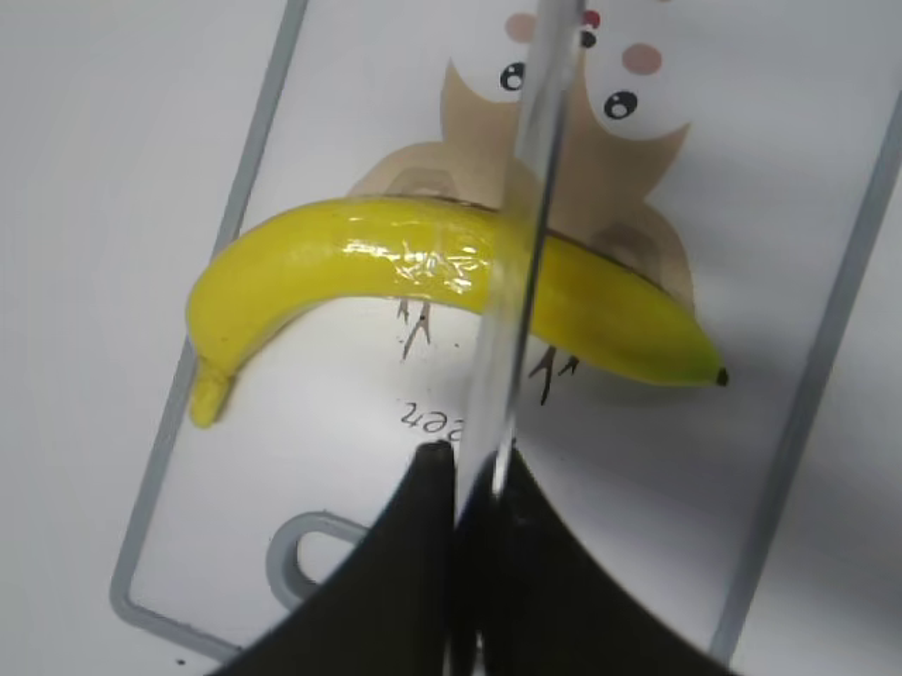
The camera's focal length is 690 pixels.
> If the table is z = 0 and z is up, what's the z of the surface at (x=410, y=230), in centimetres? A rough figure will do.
4 centimeters
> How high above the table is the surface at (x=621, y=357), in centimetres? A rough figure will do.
3 centimeters
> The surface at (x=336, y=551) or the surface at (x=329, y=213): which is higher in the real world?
the surface at (x=329, y=213)
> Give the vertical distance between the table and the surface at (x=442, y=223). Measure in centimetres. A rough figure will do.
3 centimeters
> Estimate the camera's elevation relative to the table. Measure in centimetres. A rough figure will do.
25 centimeters
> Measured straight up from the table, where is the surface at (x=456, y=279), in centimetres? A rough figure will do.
4 centimeters
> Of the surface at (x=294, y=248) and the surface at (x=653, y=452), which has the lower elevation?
the surface at (x=653, y=452)
